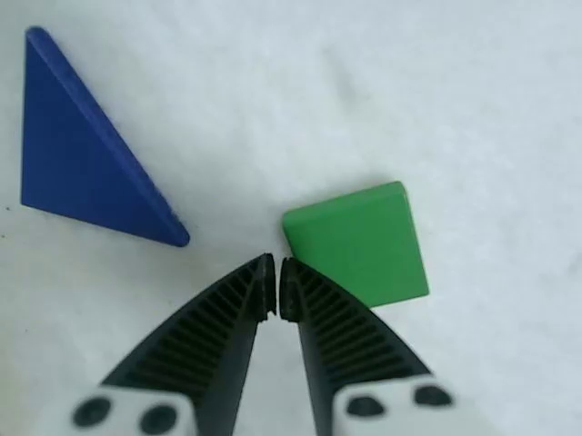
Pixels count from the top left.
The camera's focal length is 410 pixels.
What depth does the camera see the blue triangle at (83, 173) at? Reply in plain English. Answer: In this image, the depth of the blue triangle at (83, 173) is roughly 11.2 cm.
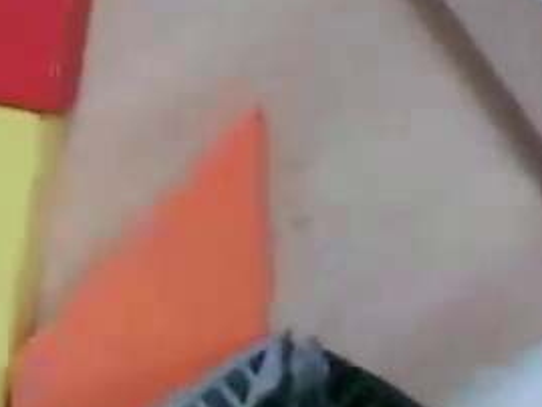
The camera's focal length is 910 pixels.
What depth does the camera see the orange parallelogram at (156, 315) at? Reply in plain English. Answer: In this image, the depth of the orange parallelogram at (156, 315) is roughly 12.4 cm.
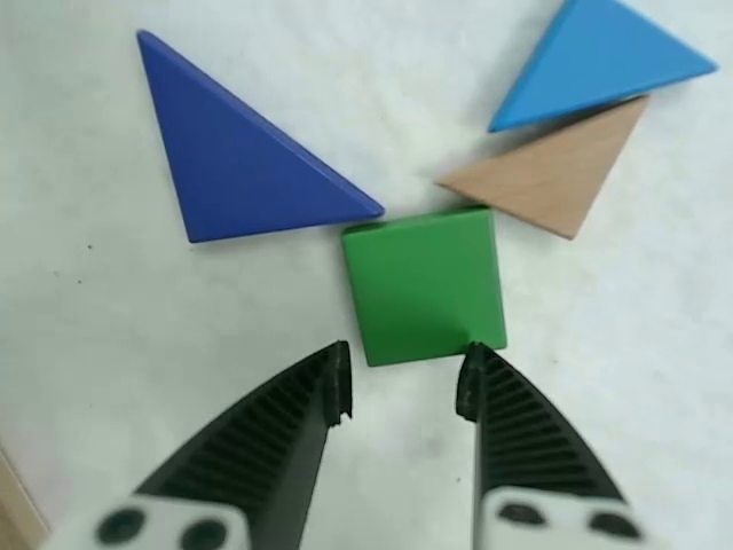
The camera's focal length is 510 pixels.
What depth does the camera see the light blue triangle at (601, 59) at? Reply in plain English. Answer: In this image, the depth of the light blue triangle at (601, 59) is roughly 10.3 cm.
